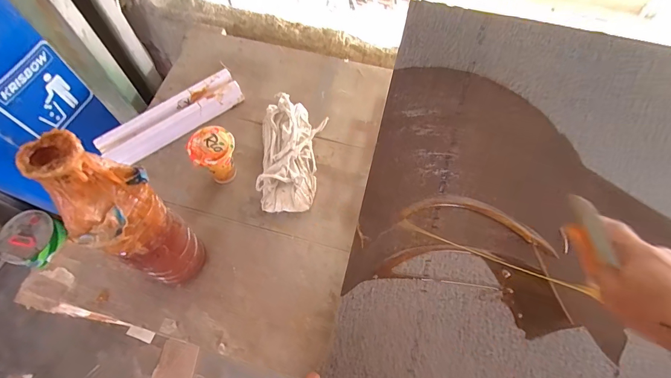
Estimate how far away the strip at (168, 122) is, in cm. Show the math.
Opposite edges: (103, 156), (237, 82)
Physical size: about 29.2 cm
Size in the image = sqrt((237 - 103)^2 + (156 - 82)^2) = 153 px
Focal length: about 350 px
Depth = focal length * physical size / size in the image = 350 * 29.2 / 153 = 66.8 cm
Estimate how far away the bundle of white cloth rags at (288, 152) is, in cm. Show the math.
Opposite edges: (289, 95), (268, 213)
Physical size: about 21.1 cm
Size in the image = sqrt((289 - 268)^2 + (213 - 95)^2) = 120 px
Depth = focal length * physical size / size in the image = 350 * 21.1 / 120 = 61.5 cm
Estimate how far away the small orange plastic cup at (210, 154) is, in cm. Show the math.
Opposite edges: (215, 125), (216, 182)
Physical size: about 9.6 cm
Size in the image = sqrt((216 - 215)^2 + (182 - 125)^2) = 57 px
Depth = focal length * physical size / size in the image = 350 * 9.6 / 57 = 58.9 cm
